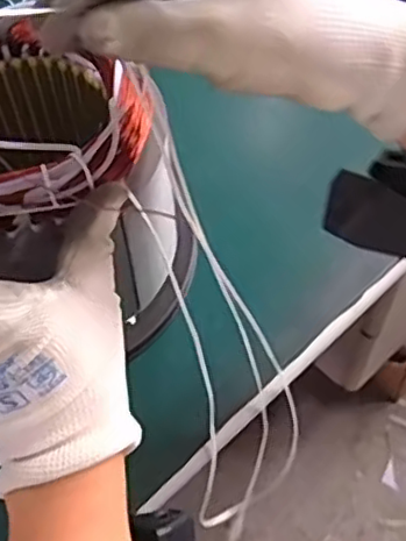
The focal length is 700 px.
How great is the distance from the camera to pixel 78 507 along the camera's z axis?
29.1 centimetres

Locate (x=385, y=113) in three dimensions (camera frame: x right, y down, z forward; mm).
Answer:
(72, -62, 276)

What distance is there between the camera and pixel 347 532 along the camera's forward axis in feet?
3.750

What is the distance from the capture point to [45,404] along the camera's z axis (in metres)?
0.279

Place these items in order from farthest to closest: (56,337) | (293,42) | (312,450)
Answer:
(312,450), (56,337), (293,42)

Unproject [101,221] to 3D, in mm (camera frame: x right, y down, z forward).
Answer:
(-45, -22, 312)

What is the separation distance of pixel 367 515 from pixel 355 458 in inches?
3.34

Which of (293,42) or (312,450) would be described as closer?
(293,42)

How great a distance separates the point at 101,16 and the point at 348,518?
1.045m

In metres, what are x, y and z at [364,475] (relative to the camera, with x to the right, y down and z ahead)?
(0.253, 0.317, 1.186)

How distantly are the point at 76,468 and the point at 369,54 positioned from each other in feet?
0.639

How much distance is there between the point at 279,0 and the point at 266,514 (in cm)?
101.6

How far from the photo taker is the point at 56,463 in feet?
0.944

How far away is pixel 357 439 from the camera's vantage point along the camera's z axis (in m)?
1.216

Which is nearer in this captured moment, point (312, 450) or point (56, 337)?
point (56, 337)

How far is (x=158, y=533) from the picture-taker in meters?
0.338

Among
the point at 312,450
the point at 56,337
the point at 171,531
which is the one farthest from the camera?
the point at 312,450

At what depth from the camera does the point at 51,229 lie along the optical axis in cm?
33.0

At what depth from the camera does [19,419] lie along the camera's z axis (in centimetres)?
28.3

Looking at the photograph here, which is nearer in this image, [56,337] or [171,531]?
[56,337]

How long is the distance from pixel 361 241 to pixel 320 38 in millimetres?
100

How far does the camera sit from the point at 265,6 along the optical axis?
23.4 cm

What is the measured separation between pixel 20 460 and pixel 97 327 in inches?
2.35
